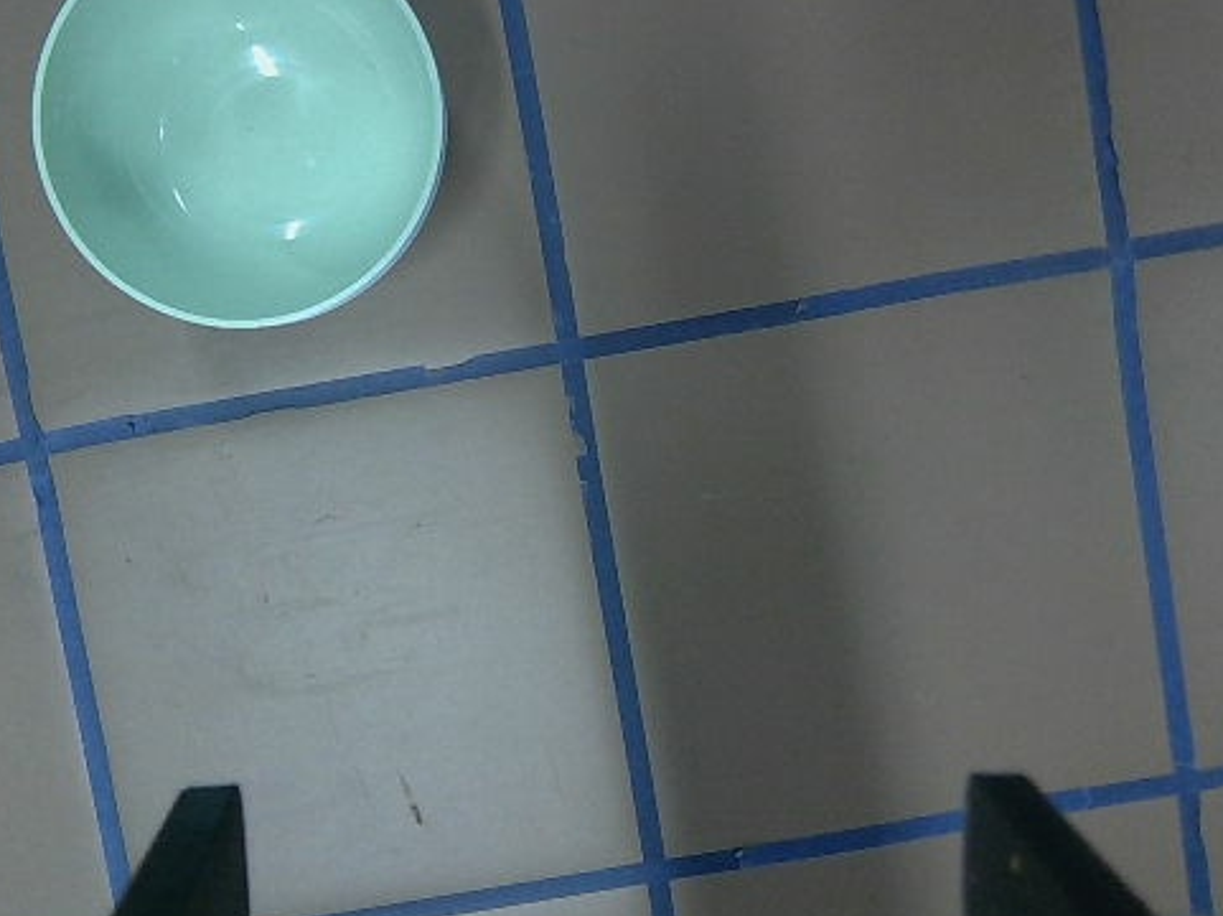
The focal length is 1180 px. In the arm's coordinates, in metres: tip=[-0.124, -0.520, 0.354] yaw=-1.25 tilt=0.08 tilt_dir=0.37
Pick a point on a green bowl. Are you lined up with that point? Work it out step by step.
Green bowl: at (240, 118)
Spot straight below the gripper: (544, 490)
Error right in the image ≈ -0.126 m
Error up in the image ≈ 0.163 m
Image right, in the arm's axes = (cos(yaw), sin(yaw)) = (cos(-1.25), sin(-1.25)) = (0.315, -0.949)
Image up, in the arm's axes = (-sin(yaw), cos(yaw)) = (0.949, 0.315)
Move = error right · image right + error up · image up = -0.126 · (0.315, -0.949) + 0.163 · (0.949, 0.315) = (0.115, 0.171) m
Goal = tip + move = (-0.124, -0.520) + (0.115, 0.171) = (-0.009, -0.349) m
Distance to move = √(0.115² + 0.171²) = 0.206 m
Lined up (within 0.02 m)? 0.206 ≥ 0.02, so no
